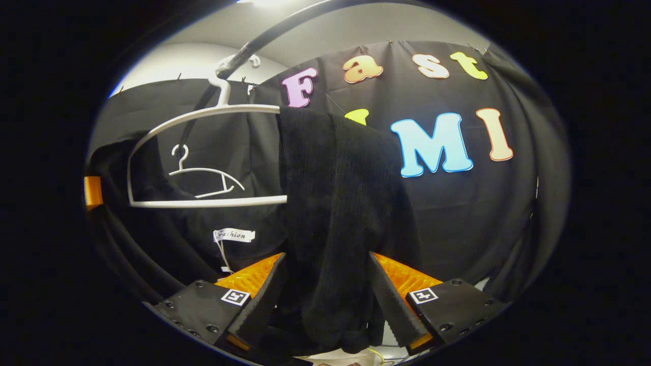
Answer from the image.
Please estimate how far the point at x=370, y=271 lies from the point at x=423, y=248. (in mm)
696 mm

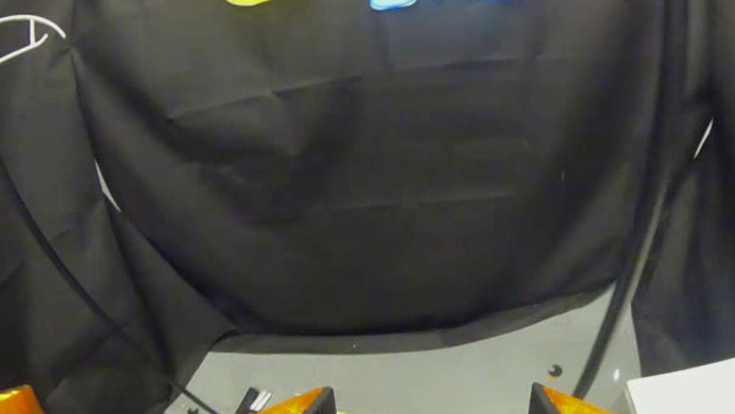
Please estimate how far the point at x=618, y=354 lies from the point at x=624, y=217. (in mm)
500 mm

